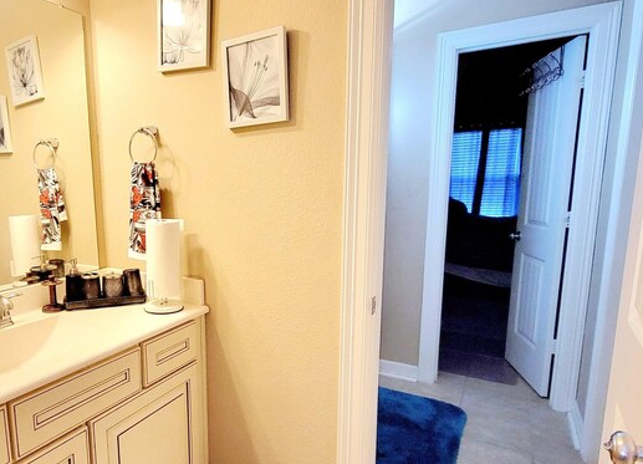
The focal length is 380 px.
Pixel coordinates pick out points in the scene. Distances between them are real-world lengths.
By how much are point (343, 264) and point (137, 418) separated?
2.76 feet

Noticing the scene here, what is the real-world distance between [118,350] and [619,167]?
2154mm

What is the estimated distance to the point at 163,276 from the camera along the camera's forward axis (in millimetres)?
1339

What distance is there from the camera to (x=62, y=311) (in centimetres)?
138

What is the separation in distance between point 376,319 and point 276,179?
0.58m

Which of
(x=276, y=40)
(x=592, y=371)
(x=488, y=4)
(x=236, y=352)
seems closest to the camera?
(x=276, y=40)

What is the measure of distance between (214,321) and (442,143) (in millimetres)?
1706

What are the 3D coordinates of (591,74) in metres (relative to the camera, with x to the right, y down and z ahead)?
(1.37, -0.80, 2.04)

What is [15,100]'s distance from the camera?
1343 mm

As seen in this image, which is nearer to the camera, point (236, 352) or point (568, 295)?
point (236, 352)

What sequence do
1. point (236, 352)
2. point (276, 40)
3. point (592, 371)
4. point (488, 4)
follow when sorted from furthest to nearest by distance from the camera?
point (488, 4) > point (592, 371) > point (236, 352) > point (276, 40)

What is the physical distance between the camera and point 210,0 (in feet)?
4.33

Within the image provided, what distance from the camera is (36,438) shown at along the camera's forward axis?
0.93 metres

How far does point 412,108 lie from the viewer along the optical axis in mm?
2455

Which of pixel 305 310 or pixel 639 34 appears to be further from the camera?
pixel 639 34

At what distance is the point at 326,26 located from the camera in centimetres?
119

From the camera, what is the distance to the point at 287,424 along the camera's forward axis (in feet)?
4.61

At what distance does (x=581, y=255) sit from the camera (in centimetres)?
212

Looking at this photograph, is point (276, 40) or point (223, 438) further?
point (223, 438)

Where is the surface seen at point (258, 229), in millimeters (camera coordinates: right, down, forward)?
(-232, -9, 1368)

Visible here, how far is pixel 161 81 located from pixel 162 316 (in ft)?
2.94

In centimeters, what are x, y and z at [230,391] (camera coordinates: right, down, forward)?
(-36, 63, 149)

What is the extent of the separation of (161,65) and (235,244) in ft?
2.41
